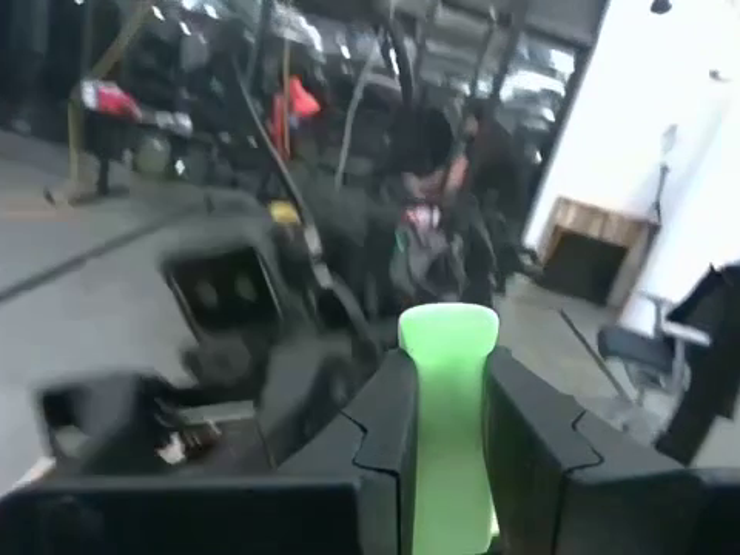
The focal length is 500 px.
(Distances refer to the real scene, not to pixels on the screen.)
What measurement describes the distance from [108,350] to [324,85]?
10.002ft

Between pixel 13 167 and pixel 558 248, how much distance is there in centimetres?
518.9

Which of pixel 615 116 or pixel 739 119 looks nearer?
pixel 739 119

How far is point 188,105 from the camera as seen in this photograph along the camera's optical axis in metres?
4.602

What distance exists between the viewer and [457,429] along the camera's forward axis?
0.304 feet

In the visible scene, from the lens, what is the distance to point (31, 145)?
494.5 cm

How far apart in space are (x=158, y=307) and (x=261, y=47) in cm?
268.9

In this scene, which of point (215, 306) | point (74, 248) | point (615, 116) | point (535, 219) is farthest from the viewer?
point (535, 219)

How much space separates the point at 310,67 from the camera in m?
4.491

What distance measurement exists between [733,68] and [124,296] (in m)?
4.776

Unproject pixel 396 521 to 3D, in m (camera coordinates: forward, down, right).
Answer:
(0.060, 0.030, 0.003)

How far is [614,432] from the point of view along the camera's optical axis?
6.5cm

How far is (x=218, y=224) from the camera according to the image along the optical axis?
4.668m

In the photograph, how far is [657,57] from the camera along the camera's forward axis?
4.307m

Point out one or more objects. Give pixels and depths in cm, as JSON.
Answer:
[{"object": "small bright green block", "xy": [447, 404], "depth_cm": 9.3}]

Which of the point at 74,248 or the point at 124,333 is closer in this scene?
the point at 124,333

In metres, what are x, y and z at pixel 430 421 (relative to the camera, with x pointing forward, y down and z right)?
(0.093, 0.027, 0.012)

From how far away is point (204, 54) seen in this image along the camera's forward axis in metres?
4.505
